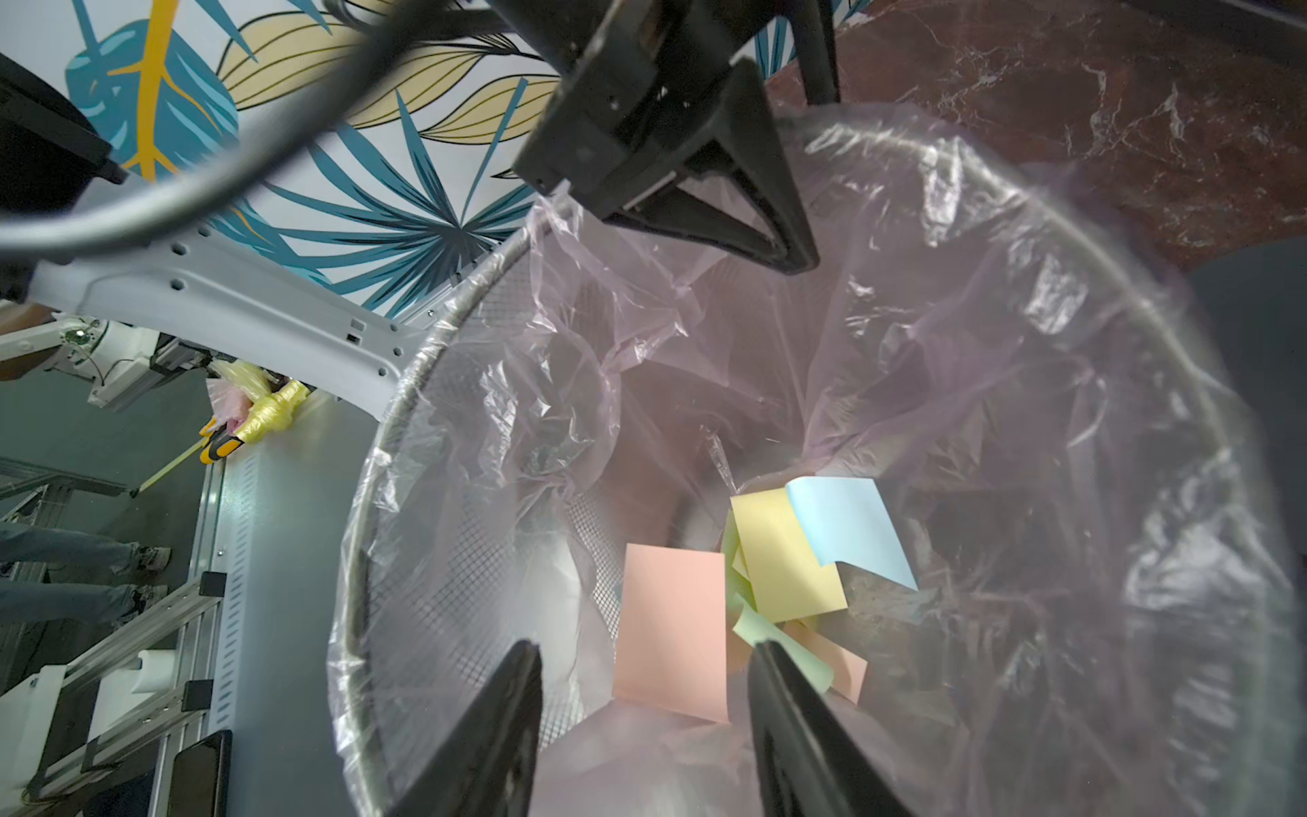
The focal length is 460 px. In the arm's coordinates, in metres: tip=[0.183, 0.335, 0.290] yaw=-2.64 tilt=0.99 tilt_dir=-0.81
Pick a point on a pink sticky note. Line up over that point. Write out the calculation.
Pink sticky note: pixel (672, 630)
Where the gripper would land: (788, 661)
Error right in the picture: about -0.036 m
Error up in the picture: about 0.012 m
Picture right, in the arm's axes = (cos(yaw), sin(yaw)) = (cos(-2.64), sin(-2.64)) = (-0.877, -0.481)
Picture up, in the arm's axes = (-sin(yaw), cos(yaw)) = (0.481, -0.877)
Move = error right * picture right + error up * picture up = -0.036 * (-0.877, -0.481) + 0.012 * (0.481, -0.877) = (0.037, 0.007) m
Target = tip + move = (0.183, 0.335) + (0.037, 0.007) = (0.220, 0.342) m
Length of the move = sqrt(0.037^2 + 0.007^2) = 0.038 m
Lined up before moving (within 0.02 m)? 0.038 >= 0.02, so no
